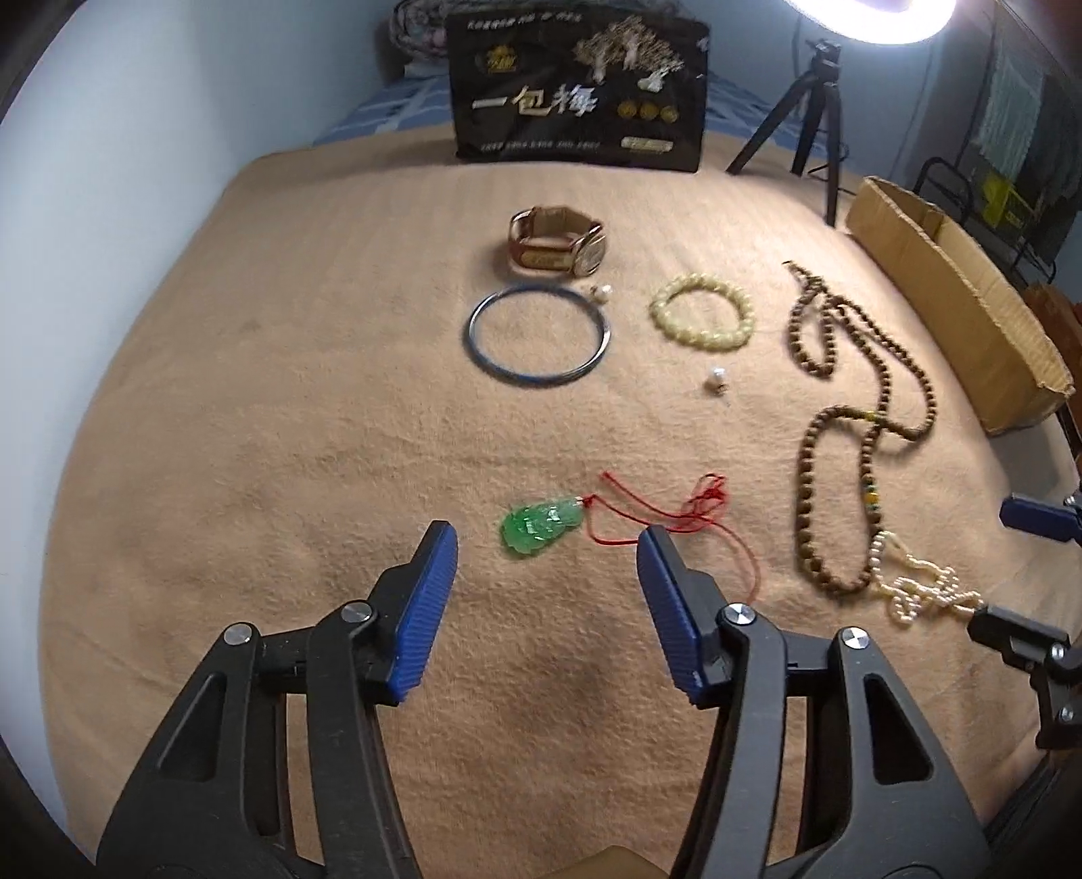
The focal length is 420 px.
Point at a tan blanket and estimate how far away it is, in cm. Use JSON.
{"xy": [270, 405], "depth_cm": 17.8}
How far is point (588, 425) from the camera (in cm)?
17.4
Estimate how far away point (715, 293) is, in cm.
22.4
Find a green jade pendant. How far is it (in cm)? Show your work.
Pixel: (539, 526)
Opposite edges: (501, 537), (583, 517)
Size in pixels = sqrt((583 - 501)^2 + (537 - 517)^2) = 84 px
Real size ≈ 3.1 cm
Distance from the camera = focal length * real size / size in pixels = 420 * 3.1 / 84 = 15.5 cm
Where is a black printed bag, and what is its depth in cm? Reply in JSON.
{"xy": [581, 88], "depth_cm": 28.2}
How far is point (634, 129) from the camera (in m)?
0.305
